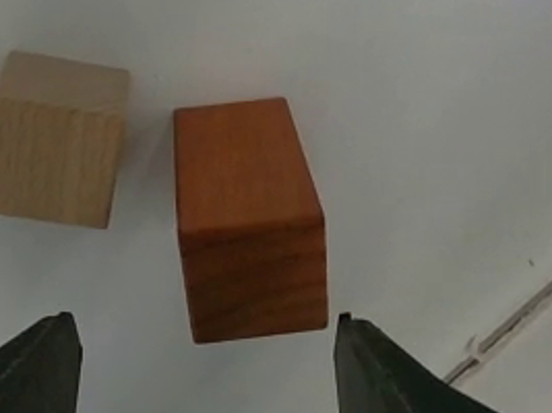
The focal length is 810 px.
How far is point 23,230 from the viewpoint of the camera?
0.220m

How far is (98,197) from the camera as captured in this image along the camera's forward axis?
0.607 feet

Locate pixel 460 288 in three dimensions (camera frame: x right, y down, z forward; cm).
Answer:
(5.5, 2.5, 24.7)

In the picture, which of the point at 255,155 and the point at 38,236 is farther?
the point at 38,236

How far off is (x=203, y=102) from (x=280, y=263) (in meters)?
0.061

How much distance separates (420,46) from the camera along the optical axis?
0.206 metres

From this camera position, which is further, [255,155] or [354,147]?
[354,147]

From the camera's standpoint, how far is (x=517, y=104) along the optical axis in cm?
21.8

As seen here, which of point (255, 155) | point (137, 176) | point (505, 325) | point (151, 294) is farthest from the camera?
point (505, 325)

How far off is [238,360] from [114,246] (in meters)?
0.057

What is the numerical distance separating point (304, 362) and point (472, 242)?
64 mm

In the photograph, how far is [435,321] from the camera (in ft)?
0.829

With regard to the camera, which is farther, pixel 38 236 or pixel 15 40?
pixel 38 236

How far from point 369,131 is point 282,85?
2.7cm

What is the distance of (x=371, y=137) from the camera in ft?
0.714

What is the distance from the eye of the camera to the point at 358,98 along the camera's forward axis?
212 millimetres

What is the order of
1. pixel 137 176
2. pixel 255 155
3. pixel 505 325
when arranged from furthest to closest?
1. pixel 505 325
2. pixel 137 176
3. pixel 255 155

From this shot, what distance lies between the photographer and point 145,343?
0.805 feet

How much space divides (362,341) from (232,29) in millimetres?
101

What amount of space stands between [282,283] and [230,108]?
0.057 m

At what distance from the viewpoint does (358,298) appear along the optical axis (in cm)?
24.5

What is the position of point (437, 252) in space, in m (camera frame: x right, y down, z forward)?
(0.047, 0.014, 0.240)

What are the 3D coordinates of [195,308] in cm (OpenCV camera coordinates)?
(-1.7, 2.1, 16.8)
